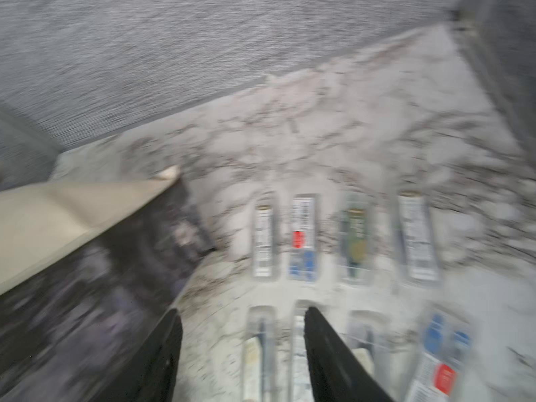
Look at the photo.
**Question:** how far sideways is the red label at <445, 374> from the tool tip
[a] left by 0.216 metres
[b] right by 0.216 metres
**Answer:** [b] right by 0.216 metres

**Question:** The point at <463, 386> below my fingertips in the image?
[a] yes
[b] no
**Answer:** [a] yes

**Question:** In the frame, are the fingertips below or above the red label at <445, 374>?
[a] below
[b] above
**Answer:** [b] above

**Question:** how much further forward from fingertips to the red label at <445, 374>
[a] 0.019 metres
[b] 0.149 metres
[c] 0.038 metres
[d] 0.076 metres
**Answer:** [d] 0.076 metres

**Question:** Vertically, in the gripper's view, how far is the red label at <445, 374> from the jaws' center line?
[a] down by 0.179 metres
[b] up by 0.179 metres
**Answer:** [a] down by 0.179 metres

